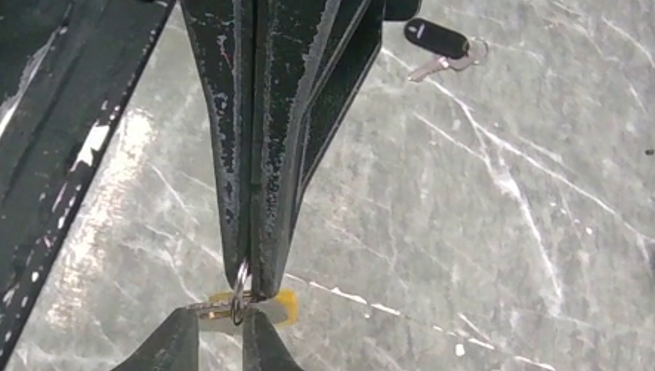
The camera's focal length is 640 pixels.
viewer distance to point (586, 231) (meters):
0.459
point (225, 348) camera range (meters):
0.376
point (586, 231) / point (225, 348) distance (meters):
0.257
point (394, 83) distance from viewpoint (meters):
0.475
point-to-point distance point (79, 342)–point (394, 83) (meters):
0.278
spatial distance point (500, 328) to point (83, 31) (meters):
0.342
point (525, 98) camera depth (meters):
0.493
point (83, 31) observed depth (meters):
0.438
